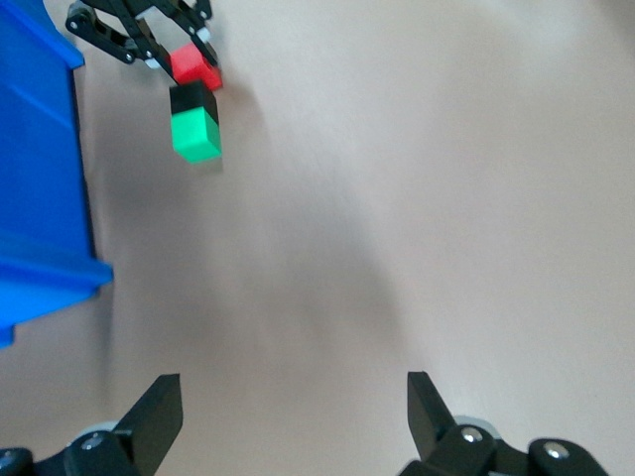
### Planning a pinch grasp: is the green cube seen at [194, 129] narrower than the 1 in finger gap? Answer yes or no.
No.

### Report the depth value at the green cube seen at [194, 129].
The depth is 360 mm.

